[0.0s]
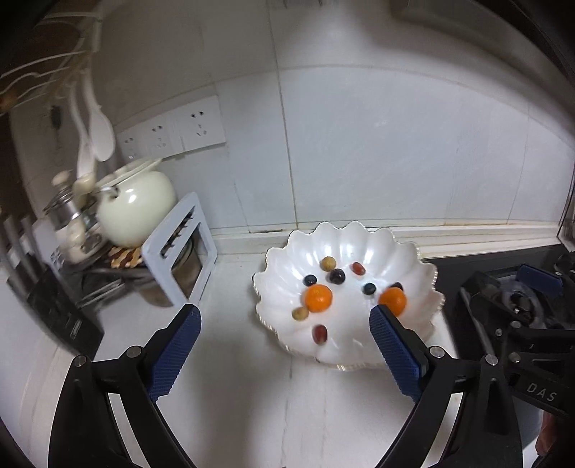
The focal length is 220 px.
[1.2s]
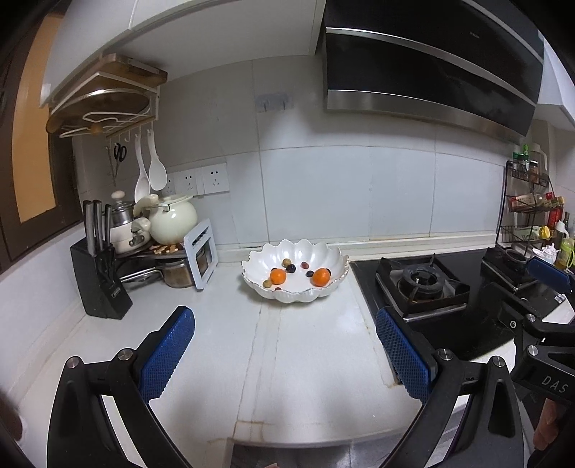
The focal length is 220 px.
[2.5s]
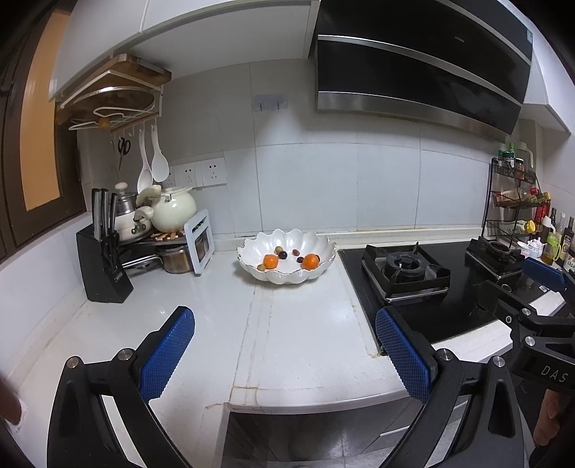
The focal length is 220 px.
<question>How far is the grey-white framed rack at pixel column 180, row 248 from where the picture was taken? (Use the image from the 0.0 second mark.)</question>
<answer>around 13.1 in</answer>
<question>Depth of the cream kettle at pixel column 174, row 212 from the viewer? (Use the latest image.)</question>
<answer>around 23.6 in</answer>
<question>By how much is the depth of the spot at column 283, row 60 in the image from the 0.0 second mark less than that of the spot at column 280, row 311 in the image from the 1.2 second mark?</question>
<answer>9.6 in</answer>
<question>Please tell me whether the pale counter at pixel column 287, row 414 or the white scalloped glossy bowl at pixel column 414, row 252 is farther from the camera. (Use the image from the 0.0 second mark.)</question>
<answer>the white scalloped glossy bowl</answer>
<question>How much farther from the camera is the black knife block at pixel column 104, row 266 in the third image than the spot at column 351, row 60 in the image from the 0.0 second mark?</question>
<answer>8.1 in</answer>
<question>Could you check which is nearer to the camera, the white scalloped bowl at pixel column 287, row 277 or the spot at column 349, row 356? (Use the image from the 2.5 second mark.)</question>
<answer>the spot at column 349, row 356</answer>
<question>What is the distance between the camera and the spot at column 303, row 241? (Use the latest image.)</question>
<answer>around 29.1 in</answer>
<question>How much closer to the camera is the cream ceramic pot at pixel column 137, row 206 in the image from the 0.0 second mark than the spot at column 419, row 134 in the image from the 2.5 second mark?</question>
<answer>13.2 in</answer>
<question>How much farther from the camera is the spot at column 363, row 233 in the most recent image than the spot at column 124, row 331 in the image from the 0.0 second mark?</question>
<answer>17.0 in</answer>
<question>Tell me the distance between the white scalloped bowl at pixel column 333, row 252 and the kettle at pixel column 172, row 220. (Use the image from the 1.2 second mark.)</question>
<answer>around 18.6 in</answer>
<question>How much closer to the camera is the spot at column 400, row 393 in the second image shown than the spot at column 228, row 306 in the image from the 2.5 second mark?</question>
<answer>9.7 in</answer>
